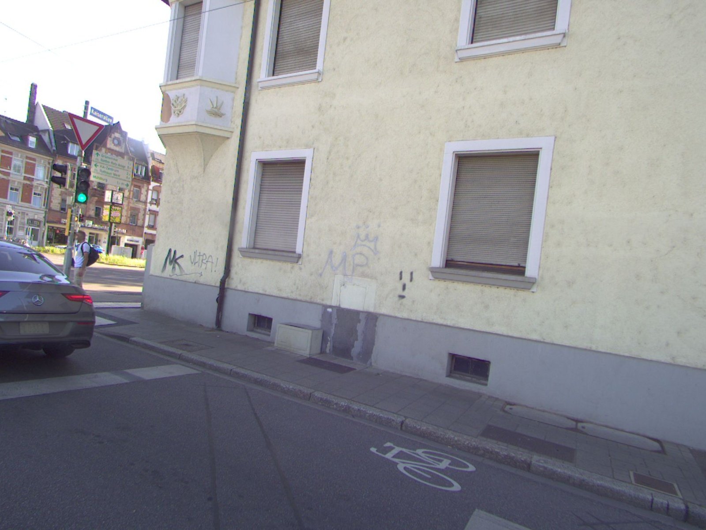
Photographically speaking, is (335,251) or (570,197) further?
(335,251)

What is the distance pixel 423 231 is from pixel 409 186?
2.47 ft

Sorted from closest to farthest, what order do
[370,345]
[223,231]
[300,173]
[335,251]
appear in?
[370,345] → [335,251] → [300,173] → [223,231]

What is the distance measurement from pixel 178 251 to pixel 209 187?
1.61 metres

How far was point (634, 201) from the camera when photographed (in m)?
5.78

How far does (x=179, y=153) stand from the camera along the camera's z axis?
382 inches

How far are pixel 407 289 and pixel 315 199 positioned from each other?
2.40m

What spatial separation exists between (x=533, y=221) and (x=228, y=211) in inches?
231

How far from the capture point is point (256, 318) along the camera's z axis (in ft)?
28.5

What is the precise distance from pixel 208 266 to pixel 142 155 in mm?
66764

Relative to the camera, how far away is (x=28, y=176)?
50421 millimetres

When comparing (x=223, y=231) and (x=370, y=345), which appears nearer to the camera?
(x=370, y=345)

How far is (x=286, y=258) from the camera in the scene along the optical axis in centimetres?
815

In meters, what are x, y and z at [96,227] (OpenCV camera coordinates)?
(-34.18, -4.81, 56.26)

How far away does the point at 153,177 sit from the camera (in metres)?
65.8

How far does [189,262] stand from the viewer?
9.52 metres

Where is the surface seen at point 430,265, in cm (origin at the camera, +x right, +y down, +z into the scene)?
(121, 1, 697)

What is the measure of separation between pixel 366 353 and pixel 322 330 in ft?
2.98

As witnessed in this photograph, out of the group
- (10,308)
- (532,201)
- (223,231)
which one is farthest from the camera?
(223,231)

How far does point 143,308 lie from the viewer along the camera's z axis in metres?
10.1

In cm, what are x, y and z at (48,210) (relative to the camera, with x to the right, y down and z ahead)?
(-3818, -661, 5253)

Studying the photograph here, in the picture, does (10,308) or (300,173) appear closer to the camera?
(10,308)

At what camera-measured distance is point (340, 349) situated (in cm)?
747
